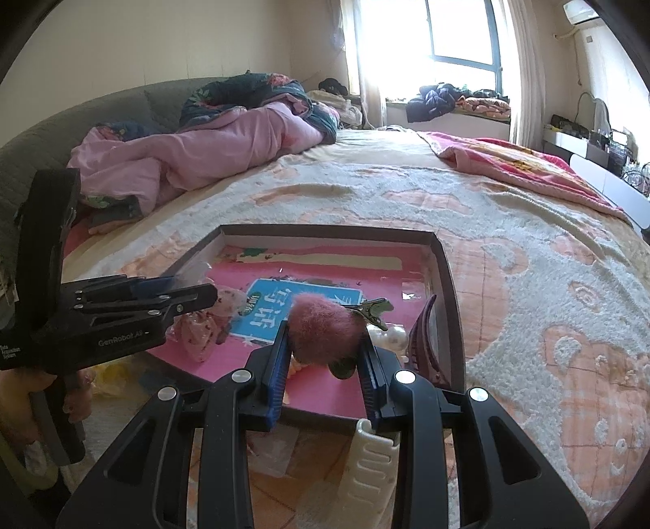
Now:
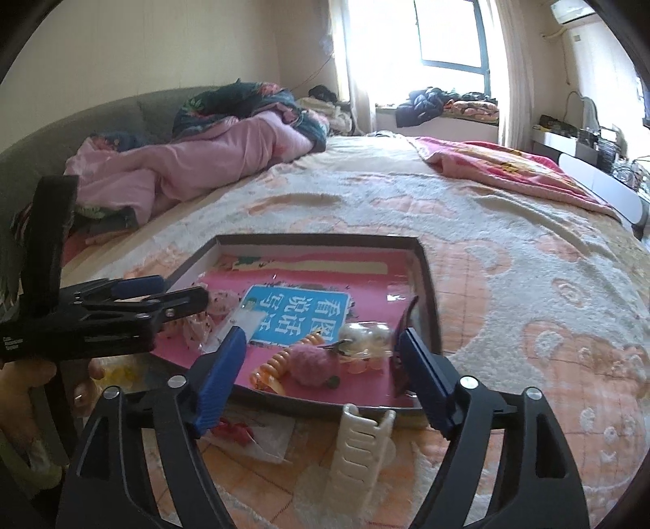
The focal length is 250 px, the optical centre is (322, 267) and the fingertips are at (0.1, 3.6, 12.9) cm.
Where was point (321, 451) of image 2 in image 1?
[327, 465]
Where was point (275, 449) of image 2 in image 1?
[277, 461]
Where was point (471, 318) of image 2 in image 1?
[489, 320]
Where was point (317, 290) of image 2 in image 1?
[326, 286]
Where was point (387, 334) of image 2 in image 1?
[403, 337]
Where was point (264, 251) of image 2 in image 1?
[270, 242]
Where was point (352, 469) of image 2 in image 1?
[363, 491]
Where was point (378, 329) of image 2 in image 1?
[394, 331]
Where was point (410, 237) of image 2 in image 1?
[425, 231]
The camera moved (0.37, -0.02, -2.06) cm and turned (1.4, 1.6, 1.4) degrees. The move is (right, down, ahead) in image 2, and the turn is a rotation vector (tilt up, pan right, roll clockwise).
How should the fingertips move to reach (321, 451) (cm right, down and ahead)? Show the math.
Same point in image 1: (327, 465)
Lens distortion: too large to triangulate
Depth ~ 13.8 cm
Right of the camera ~ 0.0 cm
Down from the camera ~ 12.6 cm
From the fingertips = (right, down, depth) - fingertips = (0.0, 12.6, 13.8) - (0.1, 3.6, 12.9) = (-0.1, 9.0, 0.9) cm
Between the fingers? no
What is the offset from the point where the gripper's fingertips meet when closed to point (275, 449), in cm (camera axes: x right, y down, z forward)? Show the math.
Same point in image 1: (277, 461)
Lens distortion: too large to triangulate
Depth ~ 13.5 cm
Right of the camera ~ -3.2 cm
Down from the camera ~ 12.3 cm
From the fingertips = (right, down, depth) - fingertips = (-3.2, 12.3, 13.5) - (0.1, 3.6, 12.9) = (-3.3, 8.7, 0.6) cm
Between the fingers? no
